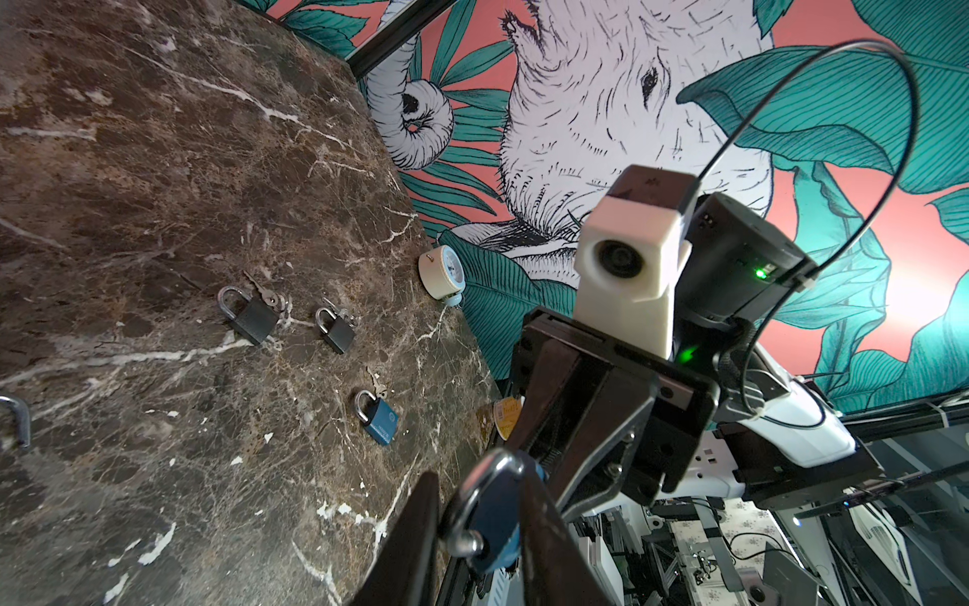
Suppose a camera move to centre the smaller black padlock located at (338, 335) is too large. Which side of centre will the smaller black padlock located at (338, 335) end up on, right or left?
right
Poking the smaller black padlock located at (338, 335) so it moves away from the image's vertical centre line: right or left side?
right
